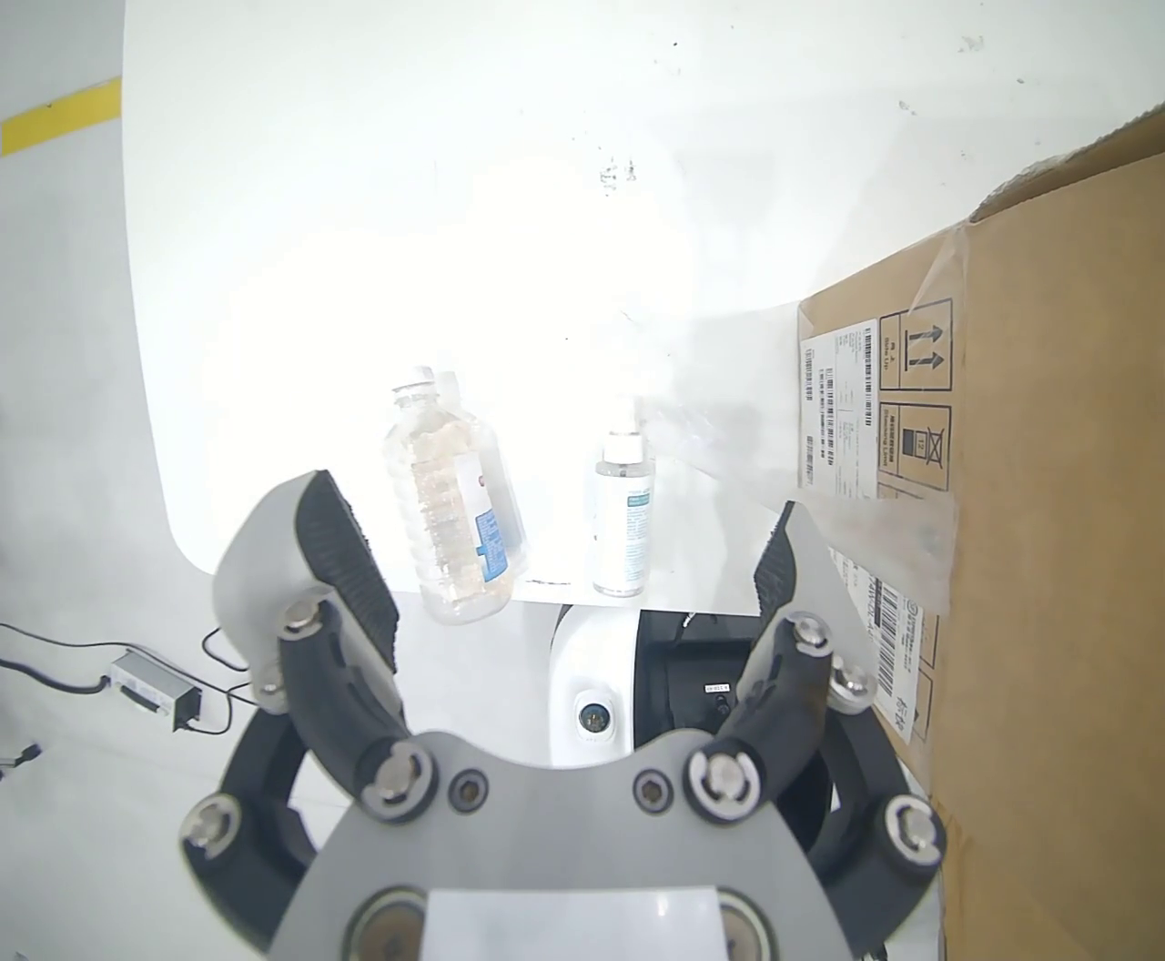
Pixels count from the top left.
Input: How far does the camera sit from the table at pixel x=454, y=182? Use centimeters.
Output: approx. 30.4 centimeters
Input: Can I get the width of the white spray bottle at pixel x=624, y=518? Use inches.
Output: approx. 1.6 inches
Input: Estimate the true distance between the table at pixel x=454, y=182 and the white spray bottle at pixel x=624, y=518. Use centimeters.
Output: approx. 26.8 centimeters
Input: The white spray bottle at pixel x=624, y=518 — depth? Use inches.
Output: approx. 11.8 inches
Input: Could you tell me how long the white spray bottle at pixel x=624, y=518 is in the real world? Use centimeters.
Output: approx. 14.3 centimeters
